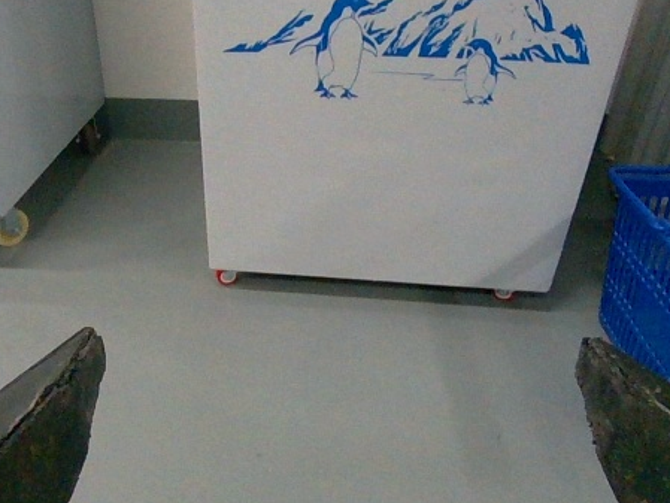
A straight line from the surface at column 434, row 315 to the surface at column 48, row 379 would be 86 centimetres long.
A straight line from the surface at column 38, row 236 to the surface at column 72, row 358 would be 105 centimetres long.
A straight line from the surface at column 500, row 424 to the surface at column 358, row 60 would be 49 centimetres long.
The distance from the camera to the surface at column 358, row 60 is 72 centimetres.
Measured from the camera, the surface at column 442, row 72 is 73 centimetres away.
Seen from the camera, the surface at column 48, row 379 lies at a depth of 8 centimetres.
